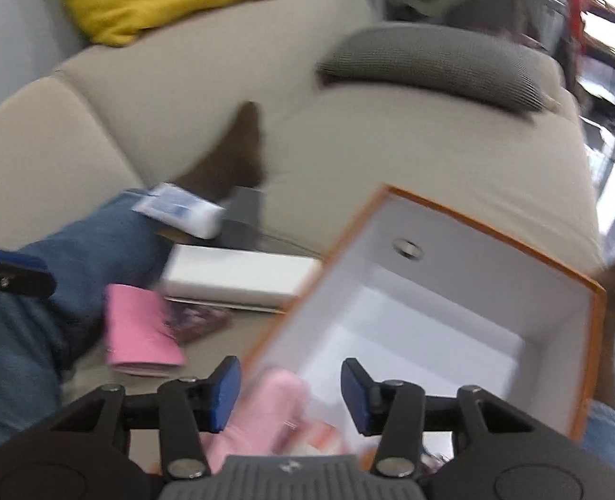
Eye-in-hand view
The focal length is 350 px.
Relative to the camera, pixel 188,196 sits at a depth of 15.0 inches.
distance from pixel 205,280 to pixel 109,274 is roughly 4.6 inches
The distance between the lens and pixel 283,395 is 8.9 inches.
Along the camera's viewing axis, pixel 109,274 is 13.6 inches out.
